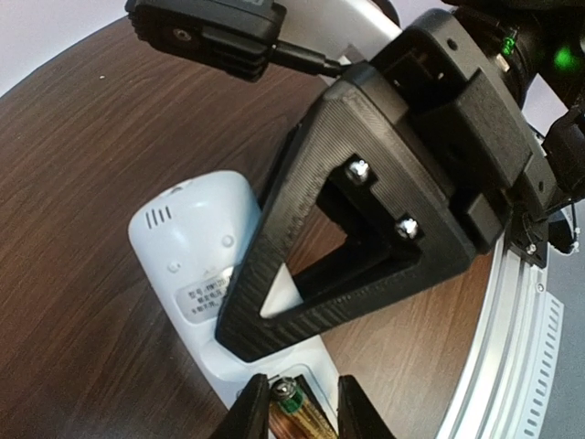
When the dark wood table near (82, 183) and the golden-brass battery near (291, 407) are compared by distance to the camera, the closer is the golden-brass battery.
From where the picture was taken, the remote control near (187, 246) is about 9 centimetres away.
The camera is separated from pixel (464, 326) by 25 centimetres.
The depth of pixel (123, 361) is 19 centimetres.
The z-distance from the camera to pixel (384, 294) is 9 centimetres.
